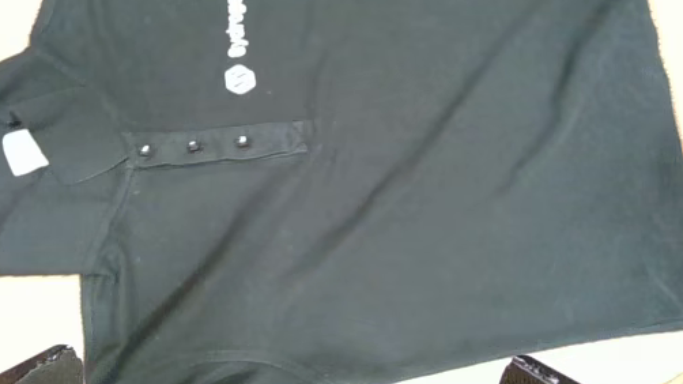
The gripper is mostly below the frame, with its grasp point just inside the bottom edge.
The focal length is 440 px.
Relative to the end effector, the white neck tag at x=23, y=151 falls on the left.
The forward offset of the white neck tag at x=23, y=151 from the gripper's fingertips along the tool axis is 10 inches.
